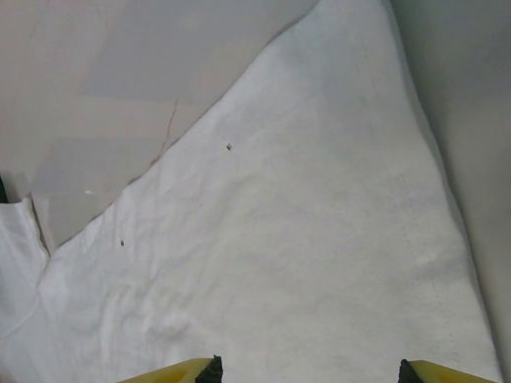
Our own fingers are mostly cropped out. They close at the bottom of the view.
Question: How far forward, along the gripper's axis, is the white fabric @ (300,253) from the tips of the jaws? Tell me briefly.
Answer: Around 7.8 cm to go.

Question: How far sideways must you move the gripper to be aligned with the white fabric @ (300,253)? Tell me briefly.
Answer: That's 0.5 cm to the left.

